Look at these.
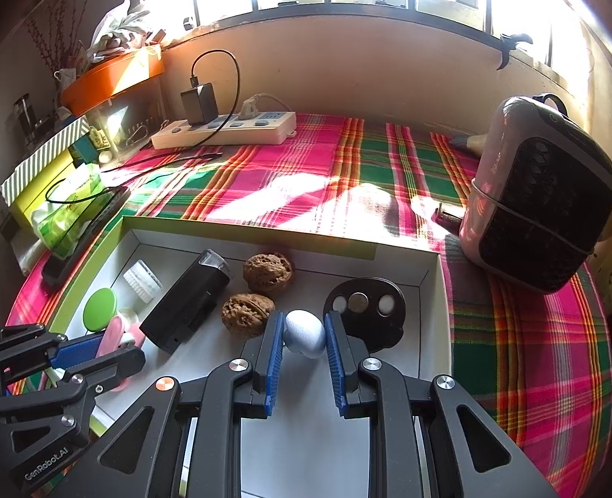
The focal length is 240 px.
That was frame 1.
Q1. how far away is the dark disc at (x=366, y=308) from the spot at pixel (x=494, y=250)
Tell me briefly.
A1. roughly 10 centimeters

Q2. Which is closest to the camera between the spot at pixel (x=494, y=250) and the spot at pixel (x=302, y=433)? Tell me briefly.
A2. The spot at pixel (x=302, y=433) is closer to the camera.

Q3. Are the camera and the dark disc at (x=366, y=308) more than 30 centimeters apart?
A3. No.

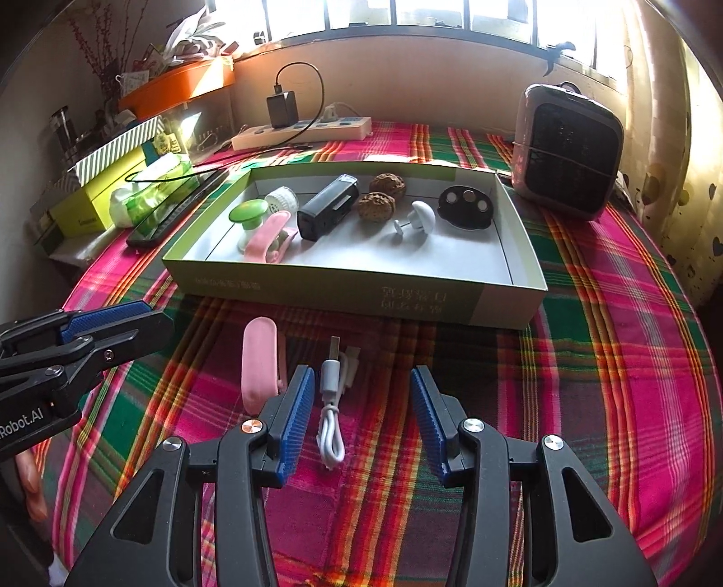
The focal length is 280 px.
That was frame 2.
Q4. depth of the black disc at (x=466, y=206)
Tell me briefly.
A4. 20 centimeters, roughly.

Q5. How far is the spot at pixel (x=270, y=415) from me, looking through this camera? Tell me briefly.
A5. Approximately 8 centimeters.

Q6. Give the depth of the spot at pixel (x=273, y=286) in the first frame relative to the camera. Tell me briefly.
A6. 13 centimeters from the camera.

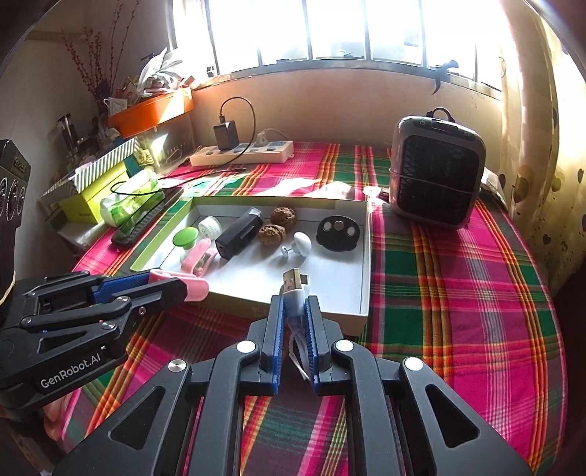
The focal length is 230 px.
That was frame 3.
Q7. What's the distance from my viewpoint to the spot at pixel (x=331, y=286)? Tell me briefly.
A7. Approximately 21 centimeters.

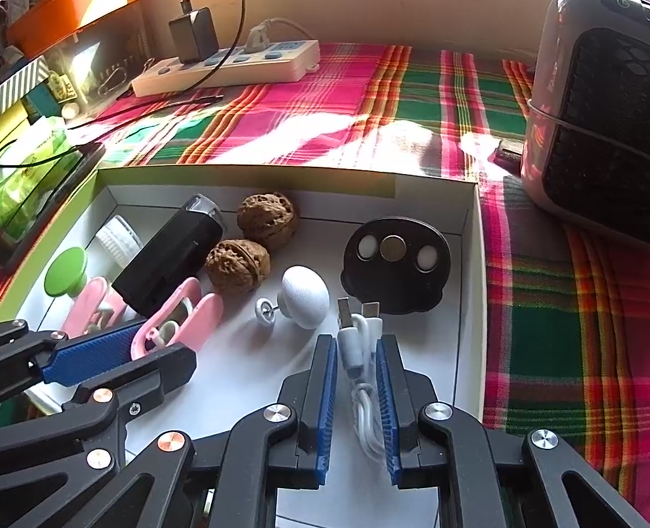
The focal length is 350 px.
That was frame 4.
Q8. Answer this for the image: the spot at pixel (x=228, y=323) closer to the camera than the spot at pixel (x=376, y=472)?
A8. No.

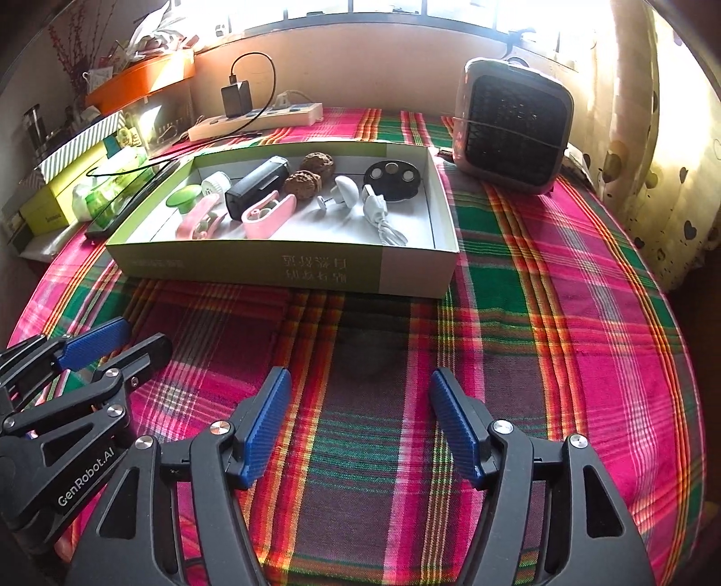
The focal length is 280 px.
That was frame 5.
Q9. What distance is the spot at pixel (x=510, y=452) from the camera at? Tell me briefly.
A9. The depth is 6 centimeters.

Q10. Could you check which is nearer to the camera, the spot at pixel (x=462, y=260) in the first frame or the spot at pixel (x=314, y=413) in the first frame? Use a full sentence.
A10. The spot at pixel (x=314, y=413) in the first frame is nearer.

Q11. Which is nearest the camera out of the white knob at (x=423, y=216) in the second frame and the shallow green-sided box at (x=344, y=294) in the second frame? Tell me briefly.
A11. It's the shallow green-sided box.

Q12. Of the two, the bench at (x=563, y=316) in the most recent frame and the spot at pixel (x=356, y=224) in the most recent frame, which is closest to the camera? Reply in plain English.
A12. The bench at (x=563, y=316) in the most recent frame, it seems.

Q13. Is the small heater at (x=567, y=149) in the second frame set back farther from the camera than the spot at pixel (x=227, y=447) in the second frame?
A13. Yes.

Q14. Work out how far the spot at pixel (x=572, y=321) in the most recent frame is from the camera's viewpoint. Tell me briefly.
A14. 14 centimeters.

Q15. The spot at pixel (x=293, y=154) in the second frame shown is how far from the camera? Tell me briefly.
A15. 36 centimeters.

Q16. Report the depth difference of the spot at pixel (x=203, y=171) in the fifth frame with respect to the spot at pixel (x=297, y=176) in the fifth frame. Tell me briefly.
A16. 4 centimeters.

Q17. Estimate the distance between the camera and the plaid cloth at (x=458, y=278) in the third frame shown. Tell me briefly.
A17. Looks like 19 centimeters.

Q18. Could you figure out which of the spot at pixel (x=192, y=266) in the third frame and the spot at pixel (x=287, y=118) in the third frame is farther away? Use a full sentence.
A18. The spot at pixel (x=287, y=118) in the third frame is deeper.

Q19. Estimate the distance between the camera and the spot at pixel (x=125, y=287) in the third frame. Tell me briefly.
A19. The depth is 12 centimeters.

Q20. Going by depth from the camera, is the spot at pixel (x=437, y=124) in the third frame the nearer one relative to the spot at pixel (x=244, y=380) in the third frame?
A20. No.

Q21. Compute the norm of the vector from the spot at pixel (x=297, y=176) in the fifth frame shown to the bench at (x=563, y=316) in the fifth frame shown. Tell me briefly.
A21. That's roughly 22 centimeters.

